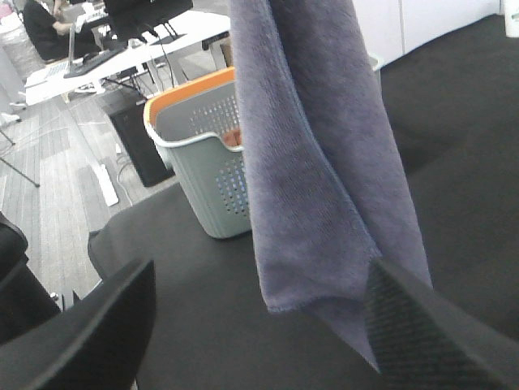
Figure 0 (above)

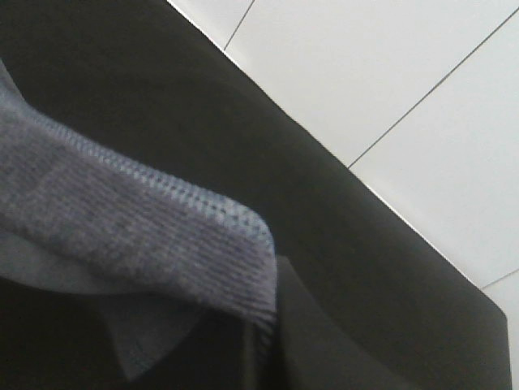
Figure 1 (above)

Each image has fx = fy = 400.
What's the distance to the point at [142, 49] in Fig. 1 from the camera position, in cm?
Close to 71 cm.

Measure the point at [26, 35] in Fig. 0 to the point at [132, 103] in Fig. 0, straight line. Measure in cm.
269 cm or so.

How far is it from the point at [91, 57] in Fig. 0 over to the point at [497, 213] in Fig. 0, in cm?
About 207 cm.

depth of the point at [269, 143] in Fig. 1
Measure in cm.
It's 76 cm away.

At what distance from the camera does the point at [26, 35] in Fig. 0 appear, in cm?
I'd estimate 387 cm.

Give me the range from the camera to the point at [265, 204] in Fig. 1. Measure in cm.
64 cm.

